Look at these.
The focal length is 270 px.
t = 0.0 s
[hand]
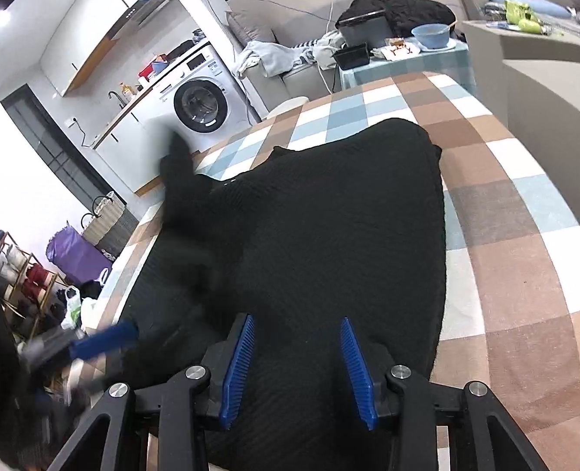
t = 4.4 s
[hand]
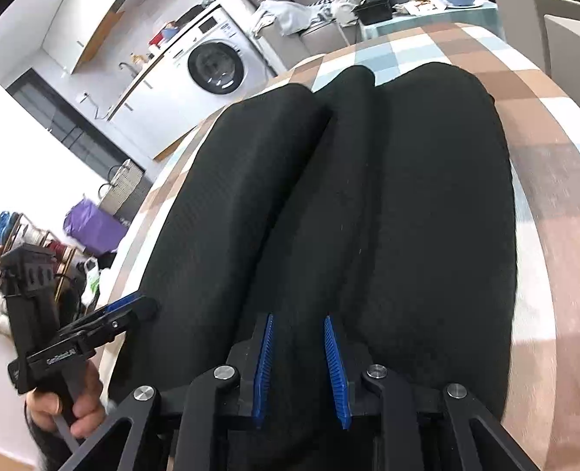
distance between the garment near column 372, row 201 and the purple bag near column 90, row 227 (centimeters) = 179
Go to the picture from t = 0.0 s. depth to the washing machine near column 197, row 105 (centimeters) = 210
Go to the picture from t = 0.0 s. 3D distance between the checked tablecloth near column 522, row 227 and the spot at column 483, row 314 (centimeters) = 8
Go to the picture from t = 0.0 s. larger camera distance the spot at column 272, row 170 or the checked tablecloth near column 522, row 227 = spot at column 272, row 170
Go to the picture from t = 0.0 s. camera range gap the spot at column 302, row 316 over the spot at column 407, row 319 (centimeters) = 4
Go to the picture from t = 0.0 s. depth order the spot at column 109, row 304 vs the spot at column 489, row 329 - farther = spot at column 109, row 304
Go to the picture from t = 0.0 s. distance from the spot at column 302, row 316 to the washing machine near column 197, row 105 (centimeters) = 244
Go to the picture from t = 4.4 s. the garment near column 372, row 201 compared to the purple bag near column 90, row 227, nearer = garment
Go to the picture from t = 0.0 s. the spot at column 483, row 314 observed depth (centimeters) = 12
